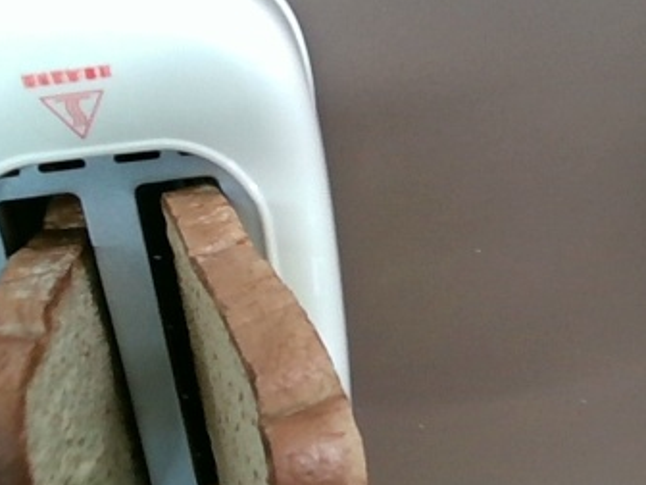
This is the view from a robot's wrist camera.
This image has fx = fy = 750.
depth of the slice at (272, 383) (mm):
143
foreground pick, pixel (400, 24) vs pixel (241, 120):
pixel (241, 120)
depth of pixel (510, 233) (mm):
409
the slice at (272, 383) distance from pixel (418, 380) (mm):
305
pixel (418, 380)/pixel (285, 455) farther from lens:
pixel (418, 380)
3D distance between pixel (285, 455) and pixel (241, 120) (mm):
112
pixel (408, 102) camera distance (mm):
381
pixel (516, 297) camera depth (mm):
423
